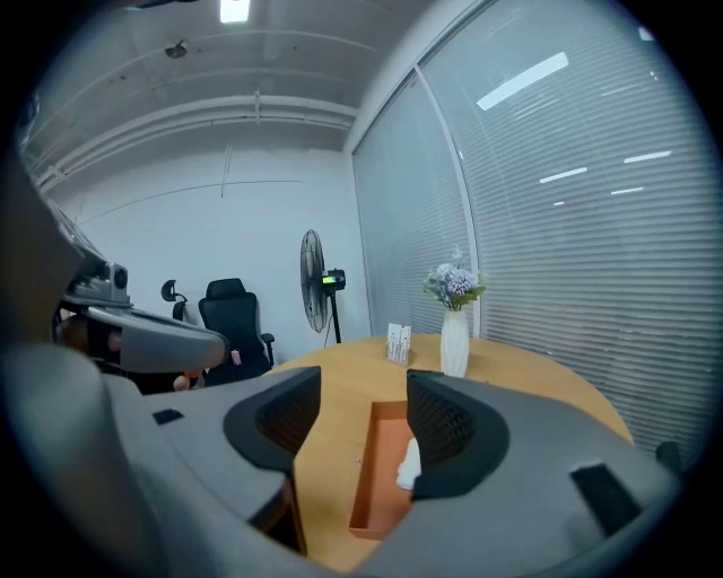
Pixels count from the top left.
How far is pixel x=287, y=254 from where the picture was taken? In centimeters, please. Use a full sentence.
The depth of pixel x=287, y=254 is 162.1 cm.
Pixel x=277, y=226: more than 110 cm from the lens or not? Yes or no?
Yes.
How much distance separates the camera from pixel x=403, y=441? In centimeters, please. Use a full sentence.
The estimated depth of pixel x=403, y=441 from the camera is 25.3 cm.
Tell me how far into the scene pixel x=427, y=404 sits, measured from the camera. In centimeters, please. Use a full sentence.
The range from the camera to pixel x=427, y=404 is 7.0 cm.
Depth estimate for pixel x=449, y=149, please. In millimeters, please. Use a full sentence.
Looking through the camera, pixel x=449, y=149 is about 647 mm away.
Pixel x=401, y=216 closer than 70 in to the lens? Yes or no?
Yes.
